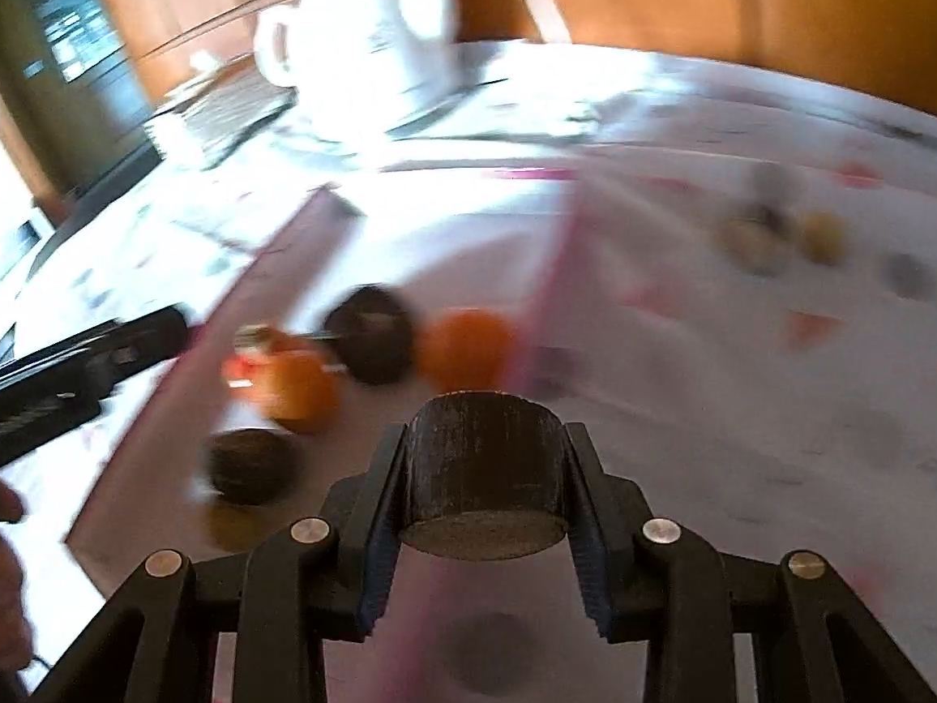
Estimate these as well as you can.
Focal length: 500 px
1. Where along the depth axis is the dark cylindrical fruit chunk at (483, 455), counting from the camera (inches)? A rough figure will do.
4 inches
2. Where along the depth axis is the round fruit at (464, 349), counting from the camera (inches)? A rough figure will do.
8 inches
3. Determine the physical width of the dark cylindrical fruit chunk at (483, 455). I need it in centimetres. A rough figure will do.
3 centimetres
